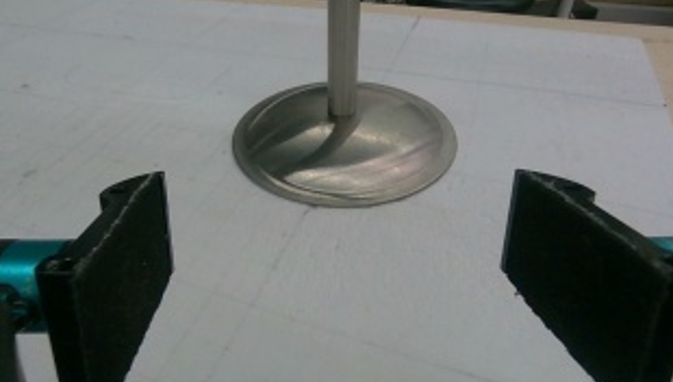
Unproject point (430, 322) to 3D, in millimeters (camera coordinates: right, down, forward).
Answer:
(40, 56, 208)

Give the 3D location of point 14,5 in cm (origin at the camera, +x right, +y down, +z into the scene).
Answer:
(-41.7, -24.1, 56.3)

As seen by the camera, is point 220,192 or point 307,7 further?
point 307,7

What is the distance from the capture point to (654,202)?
26.9 cm

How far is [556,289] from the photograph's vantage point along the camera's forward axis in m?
0.091

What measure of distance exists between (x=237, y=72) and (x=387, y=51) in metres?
0.135

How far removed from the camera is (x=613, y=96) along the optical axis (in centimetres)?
35.8

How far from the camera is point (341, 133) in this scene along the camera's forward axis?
304 mm

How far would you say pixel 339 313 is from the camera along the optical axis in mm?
211

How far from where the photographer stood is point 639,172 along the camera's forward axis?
29.0 cm

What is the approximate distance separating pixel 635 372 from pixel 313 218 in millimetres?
192

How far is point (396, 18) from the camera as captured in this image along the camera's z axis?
1.607ft

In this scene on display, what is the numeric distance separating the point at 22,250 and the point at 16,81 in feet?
1.361

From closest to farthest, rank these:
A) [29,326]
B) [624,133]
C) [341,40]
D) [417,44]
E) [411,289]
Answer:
[29,326] < [411,289] < [341,40] < [624,133] < [417,44]

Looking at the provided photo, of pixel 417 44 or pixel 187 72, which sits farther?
pixel 417 44

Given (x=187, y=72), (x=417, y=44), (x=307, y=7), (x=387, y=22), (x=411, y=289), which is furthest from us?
(x=307, y=7)

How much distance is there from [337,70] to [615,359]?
233 millimetres

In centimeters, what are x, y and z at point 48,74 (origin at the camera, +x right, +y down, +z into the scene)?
(-26.2, -10.6, 40.2)

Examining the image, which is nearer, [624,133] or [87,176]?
[87,176]

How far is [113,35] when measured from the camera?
0.470 meters

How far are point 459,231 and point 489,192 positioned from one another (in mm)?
39

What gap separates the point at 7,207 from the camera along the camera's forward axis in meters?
0.262

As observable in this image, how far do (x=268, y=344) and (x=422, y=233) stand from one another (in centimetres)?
9.9
